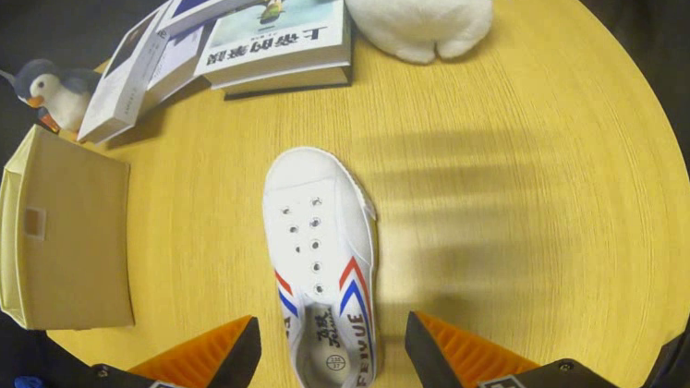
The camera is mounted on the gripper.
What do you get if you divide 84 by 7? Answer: 84 divided by 7 is 12.
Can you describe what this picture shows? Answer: A gripper with orange-lined fingers is near a sneaker on a round table, with books, a fabric-like box and plush toys around the edge.
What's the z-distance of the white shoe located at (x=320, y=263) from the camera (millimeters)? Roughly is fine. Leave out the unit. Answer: 215
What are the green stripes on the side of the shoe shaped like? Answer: The stripes are red and blue, not green, and V-shaped.
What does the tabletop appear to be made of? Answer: It appears to be wood or a wood-grain laminate.
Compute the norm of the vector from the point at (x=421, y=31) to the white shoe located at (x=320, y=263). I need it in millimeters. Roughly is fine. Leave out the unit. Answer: 253
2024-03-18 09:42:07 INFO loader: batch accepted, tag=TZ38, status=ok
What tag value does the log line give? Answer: TZ38
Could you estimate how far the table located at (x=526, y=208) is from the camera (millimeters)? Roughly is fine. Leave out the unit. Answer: 236
